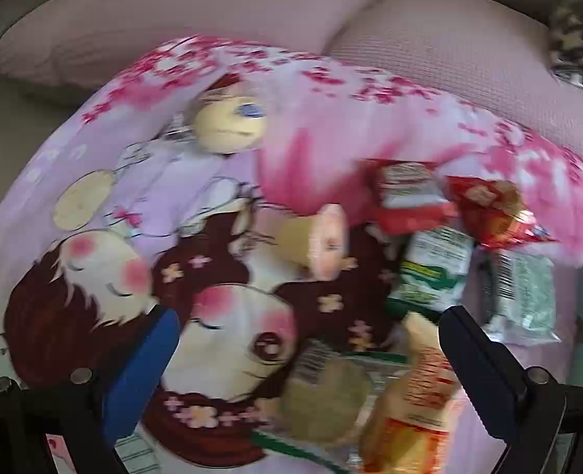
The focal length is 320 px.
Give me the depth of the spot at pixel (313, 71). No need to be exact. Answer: approx. 31 centimeters
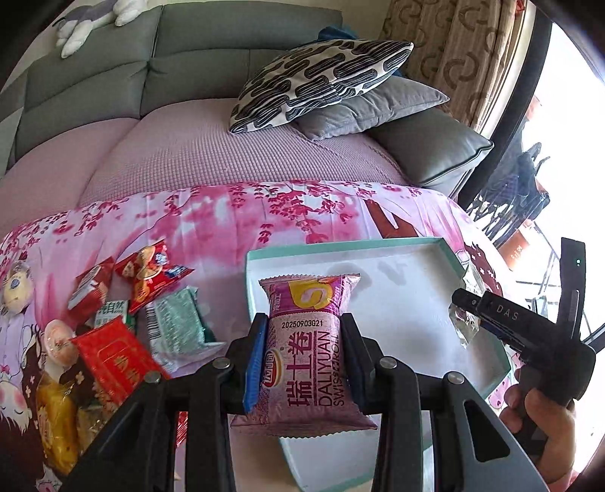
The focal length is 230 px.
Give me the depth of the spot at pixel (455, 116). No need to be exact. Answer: approx. 58 centimeters
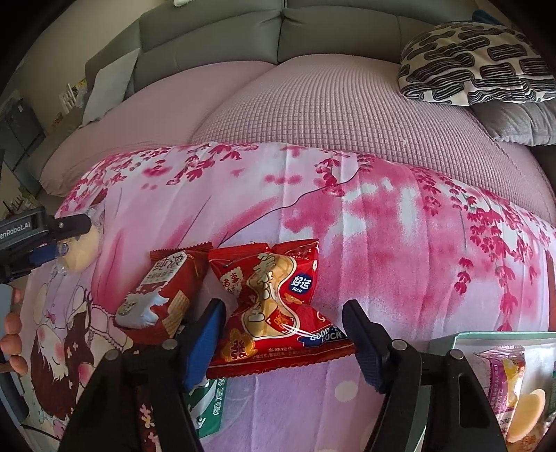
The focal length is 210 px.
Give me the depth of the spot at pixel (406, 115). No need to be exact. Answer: approx. 21 centimeters
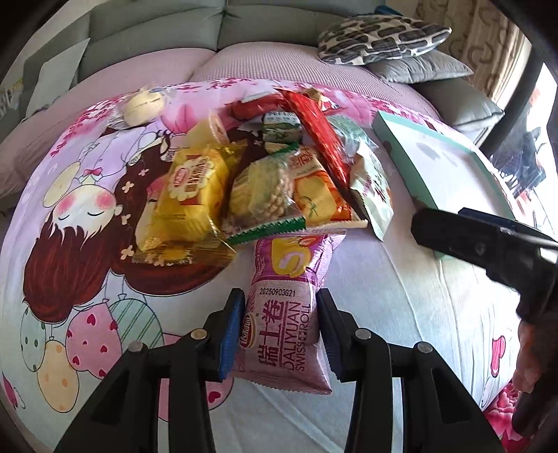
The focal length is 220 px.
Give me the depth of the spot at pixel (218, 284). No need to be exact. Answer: approx. 14 centimeters
